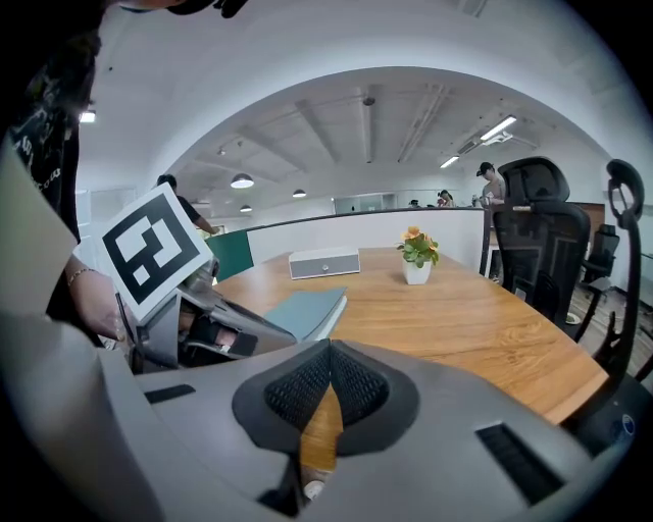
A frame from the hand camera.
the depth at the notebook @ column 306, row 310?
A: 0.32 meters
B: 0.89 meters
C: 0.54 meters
A
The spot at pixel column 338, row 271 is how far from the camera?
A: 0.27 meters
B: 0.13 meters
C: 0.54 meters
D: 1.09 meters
C
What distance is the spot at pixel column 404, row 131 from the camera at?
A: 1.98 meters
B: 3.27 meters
B
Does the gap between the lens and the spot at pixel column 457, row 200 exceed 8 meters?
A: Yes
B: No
B
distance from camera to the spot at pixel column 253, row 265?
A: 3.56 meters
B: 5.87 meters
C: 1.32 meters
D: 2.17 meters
C
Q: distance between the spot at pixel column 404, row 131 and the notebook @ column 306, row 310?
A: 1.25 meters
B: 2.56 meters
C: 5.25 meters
C
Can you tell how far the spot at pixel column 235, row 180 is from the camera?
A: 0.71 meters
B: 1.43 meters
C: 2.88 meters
C
